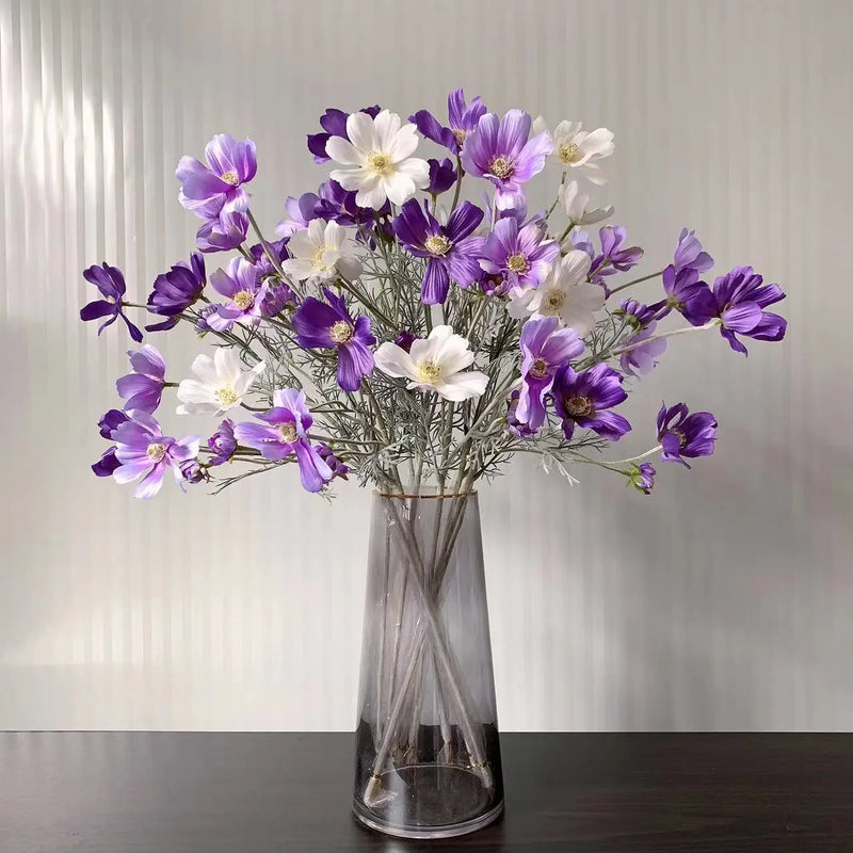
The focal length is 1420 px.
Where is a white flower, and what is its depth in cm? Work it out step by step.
Position in the image: (434, 365)
Edges: (376, 351), (487, 377)
Apparent span = sqrt((487 - 376)^2 + (377 - 351)^2) = 114 px
Physical span: about 8.1 cm
Depth = focal length * physical span / apparent span = 1420 * 8.1 / 114 = 100.9 cm
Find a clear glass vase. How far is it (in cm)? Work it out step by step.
Position in the image: (427, 674)
Edges: (427, 495), (427, 837)
Apparent span = 837 - 495 = 342 px
Physical span: about 27.1 cm
Depth = focal length * physical span / apparent span = 1420 * 27.1 / 342 = 112.5 cm
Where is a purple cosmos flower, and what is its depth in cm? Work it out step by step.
Position in the image: (543, 365)
Edges: (526, 422), (556, 317)
Apparent span = sqrt((556 - 526)^2 + (422 - 317)^2) = 109 px
Physical span: about 7.7 cm
Depth = focal length * physical span / apparent span = 1420 * 7.7 / 109 = 100.3 cm
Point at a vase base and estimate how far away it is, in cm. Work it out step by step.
Position in the image: (430, 803)
Edges: (353, 807), (502, 800)
Apparent span = sqrt((502 - 353)^2 + (807 - 800)^2) = 149 px
Physical span: about 11.9 cm
Depth = focal length * physical span / apparent span = 1420 * 11.9 / 149 = 113.4 cm
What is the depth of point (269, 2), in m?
1.386
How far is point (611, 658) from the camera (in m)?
1.407
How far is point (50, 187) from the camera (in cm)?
140.8
